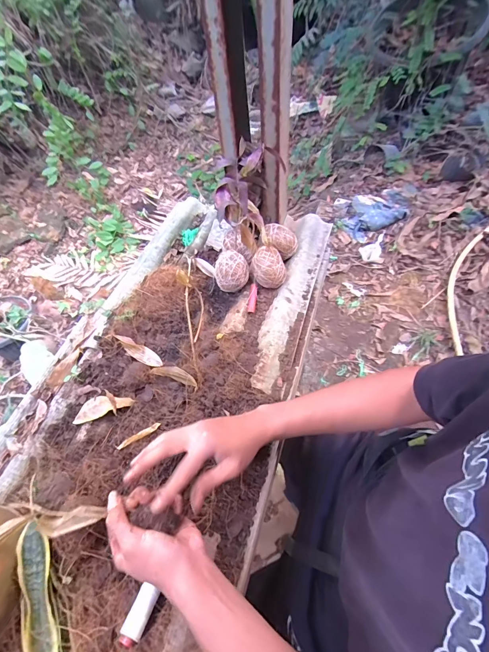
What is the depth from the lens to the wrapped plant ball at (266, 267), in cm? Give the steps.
Edges: (268, 245), (268, 289)
Actual span across the line of sight ≈ 8.0 cm
Span in the image = 289 − 245 = 44 px
Focal length ≈ 320 px
Depth = focal length × actual span / span in the image = 320 × 8.0 / 44 = 58.2 cm
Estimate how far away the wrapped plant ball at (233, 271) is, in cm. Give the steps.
Edges: (230, 250), (230, 293)
Actual span across the line of sight ≈ 7.8 cm
Span in the image = 293 − 250 = 43 px
Depth = focal length × actual span / span in the image = 320 × 7.8 / 43 = 58.0 cm
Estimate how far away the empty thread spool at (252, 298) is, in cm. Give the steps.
Edges: (254, 283), (250, 313)
Actual span across the line of sight ≈ 5.5 cm
Span in the image = √((254 − 250)² + (313 − 283)²) = 30 px
Depth = focal length × actual span / span in the image = 320 × 5.5 / 30 = 58.7 cm
